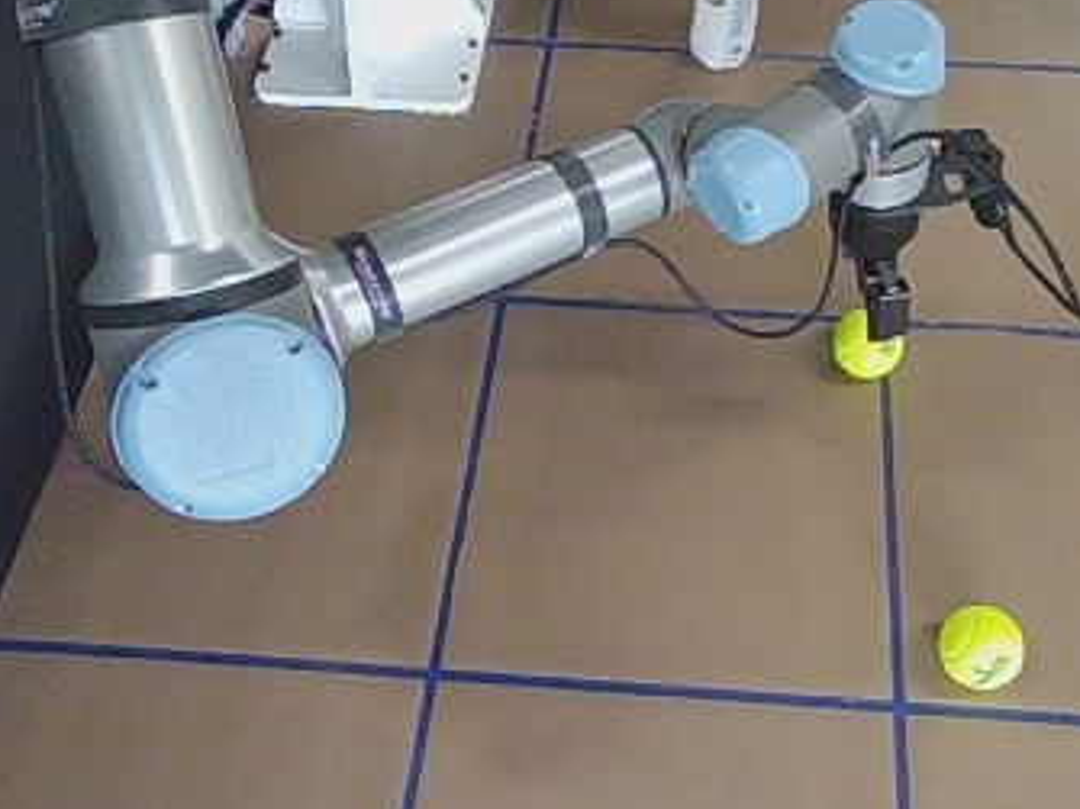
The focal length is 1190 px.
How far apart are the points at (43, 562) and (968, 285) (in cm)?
94.4
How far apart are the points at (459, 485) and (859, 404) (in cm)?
39.8
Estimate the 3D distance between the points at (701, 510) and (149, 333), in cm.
60.5
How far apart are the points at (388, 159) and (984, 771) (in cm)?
89.6
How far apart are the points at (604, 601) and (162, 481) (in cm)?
51.7
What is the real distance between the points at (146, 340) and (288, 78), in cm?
88.4
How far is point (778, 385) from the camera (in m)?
1.191
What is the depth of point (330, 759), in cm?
98.2
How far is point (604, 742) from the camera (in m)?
0.989
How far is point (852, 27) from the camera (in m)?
0.805
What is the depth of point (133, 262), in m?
0.616
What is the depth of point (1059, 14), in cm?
151.4
